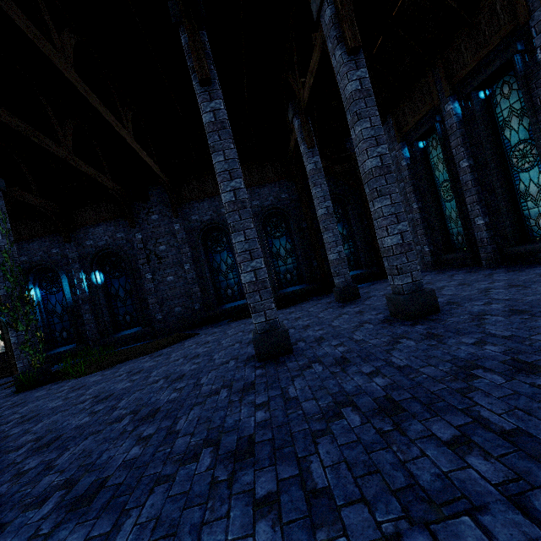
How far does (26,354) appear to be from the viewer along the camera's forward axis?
8711mm

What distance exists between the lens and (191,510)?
206 cm

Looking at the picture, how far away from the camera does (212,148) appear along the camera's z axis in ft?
17.5

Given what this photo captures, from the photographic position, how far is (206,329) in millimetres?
11539

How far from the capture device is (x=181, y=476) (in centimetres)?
247

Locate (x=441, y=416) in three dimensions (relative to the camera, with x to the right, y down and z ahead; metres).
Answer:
(1.51, 1.28, 2.38)

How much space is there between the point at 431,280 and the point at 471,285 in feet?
7.63

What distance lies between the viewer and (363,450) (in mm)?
2209

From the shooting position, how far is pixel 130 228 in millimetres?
12688

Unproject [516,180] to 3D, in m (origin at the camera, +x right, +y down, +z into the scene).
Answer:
(7.16, -2.62, 7.88)

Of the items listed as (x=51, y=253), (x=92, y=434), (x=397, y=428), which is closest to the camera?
(x=397, y=428)

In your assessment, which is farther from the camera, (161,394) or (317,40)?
(317,40)

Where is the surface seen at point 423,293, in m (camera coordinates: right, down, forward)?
(3.03, 0.46, 5.37)

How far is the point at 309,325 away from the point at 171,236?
8.58m

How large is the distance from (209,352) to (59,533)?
16.1 feet

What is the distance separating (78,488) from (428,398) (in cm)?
360

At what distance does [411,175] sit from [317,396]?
11.6 metres

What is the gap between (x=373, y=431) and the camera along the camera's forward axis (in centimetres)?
241

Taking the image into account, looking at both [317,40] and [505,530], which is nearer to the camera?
[505,530]

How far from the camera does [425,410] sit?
2.52 metres

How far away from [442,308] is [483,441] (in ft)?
13.7

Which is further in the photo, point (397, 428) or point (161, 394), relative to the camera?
point (161, 394)

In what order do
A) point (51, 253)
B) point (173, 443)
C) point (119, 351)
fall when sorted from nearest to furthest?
point (173, 443) < point (119, 351) < point (51, 253)
